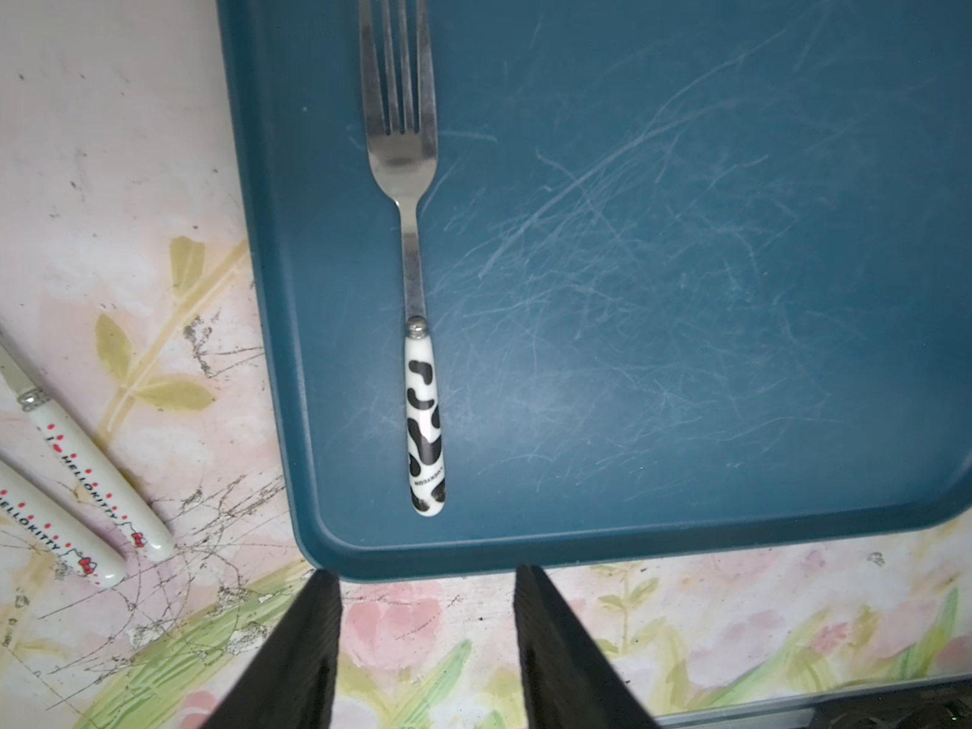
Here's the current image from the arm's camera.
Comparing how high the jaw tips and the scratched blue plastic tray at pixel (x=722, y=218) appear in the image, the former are lower.
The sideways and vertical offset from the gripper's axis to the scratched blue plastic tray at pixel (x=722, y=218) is 0.11 meters to the right and 0.06 meters up.
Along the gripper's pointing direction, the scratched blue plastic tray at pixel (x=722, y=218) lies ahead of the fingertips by 0.10 meters.
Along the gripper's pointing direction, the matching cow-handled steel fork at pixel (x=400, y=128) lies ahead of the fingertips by 0.09 meters.
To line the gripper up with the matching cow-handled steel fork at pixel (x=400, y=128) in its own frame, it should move 0.01 meters to the left and 0.09 meters up.
